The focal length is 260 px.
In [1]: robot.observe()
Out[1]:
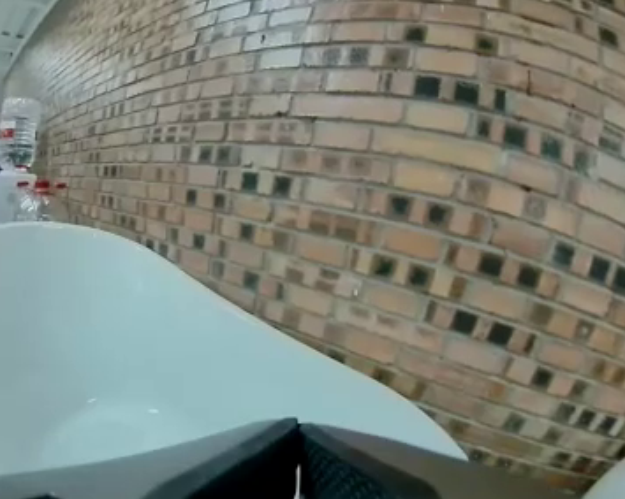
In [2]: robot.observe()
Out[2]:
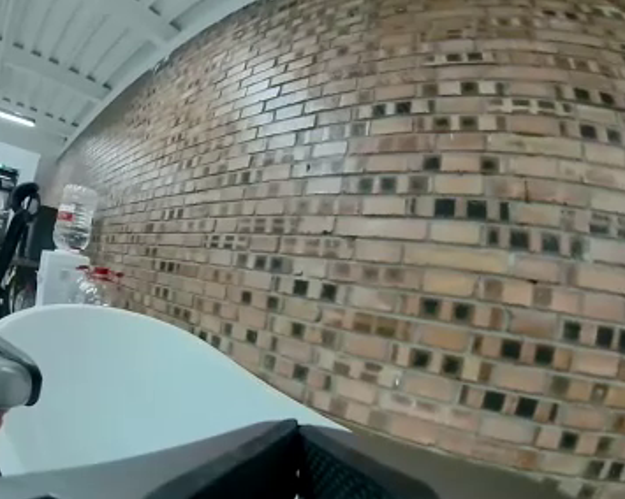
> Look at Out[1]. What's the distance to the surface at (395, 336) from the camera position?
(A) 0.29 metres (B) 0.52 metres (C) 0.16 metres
(B) 0.52 metres
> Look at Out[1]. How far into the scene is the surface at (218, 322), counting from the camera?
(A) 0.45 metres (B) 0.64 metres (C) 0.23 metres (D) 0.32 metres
(B) 0.64 metres
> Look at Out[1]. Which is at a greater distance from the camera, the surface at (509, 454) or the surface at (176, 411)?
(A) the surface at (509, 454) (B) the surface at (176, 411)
(B) the surface at (176, 411)
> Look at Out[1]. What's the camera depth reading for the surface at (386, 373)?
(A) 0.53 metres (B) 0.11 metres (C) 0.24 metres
(A) 0.53 metres
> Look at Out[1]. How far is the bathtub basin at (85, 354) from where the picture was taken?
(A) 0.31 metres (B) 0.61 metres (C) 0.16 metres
(B) 0.61 metres
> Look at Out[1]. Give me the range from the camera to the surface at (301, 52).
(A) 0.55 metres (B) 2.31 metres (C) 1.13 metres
(A) 0.55 metres
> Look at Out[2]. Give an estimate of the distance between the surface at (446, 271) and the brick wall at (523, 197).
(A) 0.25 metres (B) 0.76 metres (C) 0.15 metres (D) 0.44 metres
(A) 0.25 metres
